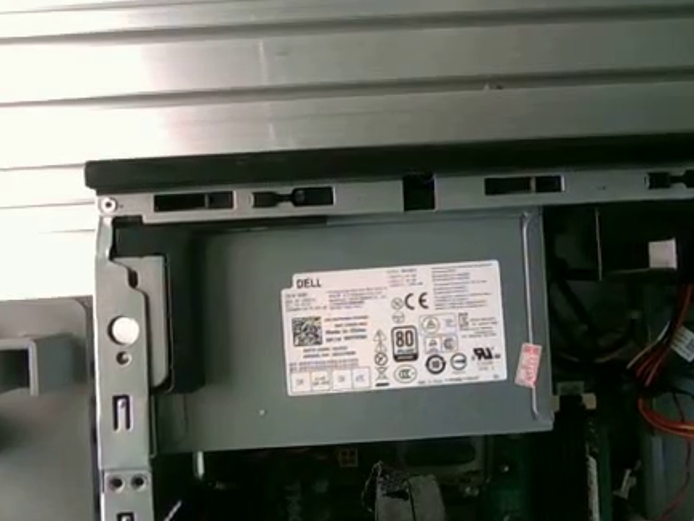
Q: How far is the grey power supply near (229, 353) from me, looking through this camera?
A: Roughly 223 mm.
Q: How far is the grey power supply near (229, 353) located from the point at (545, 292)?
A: Roughly 113 mm.
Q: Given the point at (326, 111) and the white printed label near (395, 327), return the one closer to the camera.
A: The white printed label near (395, 327).
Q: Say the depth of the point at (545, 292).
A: Roughly 222 mm.
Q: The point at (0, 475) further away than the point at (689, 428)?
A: Yes.
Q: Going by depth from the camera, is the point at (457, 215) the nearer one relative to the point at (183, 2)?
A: Yes.
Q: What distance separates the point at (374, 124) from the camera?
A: Roughly 382 mm.
